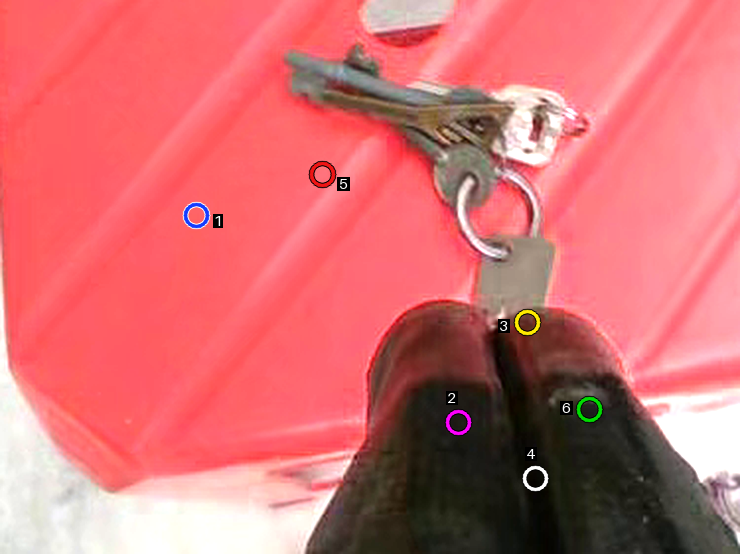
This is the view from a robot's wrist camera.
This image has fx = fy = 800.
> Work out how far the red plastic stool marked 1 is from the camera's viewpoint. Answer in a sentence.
Measured from the camera, the red plastic stool marked 1 is 24.4cm away.
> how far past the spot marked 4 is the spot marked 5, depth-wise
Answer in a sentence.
The distance from the camera to the spot marked 5 exceeds that to the spot marked 4 by 18.0cm.
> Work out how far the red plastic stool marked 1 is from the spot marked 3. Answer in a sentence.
The red plastic stool marked 1 and the spot marked 3 are 17.5cm apart.
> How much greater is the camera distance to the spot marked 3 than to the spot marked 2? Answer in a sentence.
Measured from the camera, the spot marked 3 sits behind the spot marked 2 by 2.1cm.
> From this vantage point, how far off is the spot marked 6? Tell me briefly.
The spot marked 6 is at a depth of 6.5cm.
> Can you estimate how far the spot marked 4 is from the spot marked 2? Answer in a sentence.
The direct distance between the spot marked 2 and the spot marked 4 works out to 0.8cm.
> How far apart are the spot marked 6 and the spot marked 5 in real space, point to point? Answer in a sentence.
The straight-line distance between the spot marked 6 and the spot marked 5 is 18.5cm.
